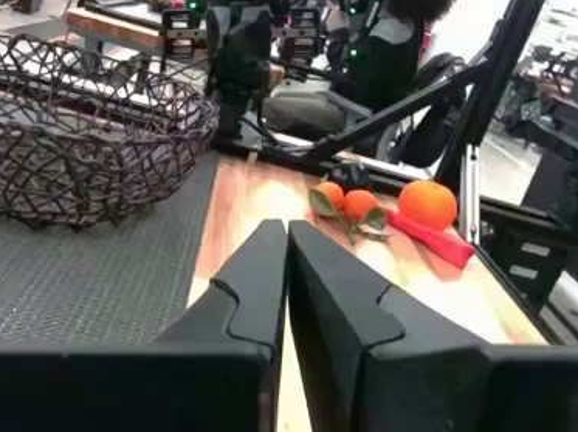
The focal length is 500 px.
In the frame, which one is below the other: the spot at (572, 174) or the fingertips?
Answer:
In the frame, the fingertips are below the spot at (572, 174).
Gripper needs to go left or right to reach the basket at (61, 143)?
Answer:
The answer is left.
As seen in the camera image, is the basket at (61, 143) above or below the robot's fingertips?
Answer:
In the camera image, the basket at (61, 143) is above the robot's fingertips.
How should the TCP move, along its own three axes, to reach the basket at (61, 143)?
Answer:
It's 6.1 inches to the left, 2.6 inches down and 10.7 inches forward.
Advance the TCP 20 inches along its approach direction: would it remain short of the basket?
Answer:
no
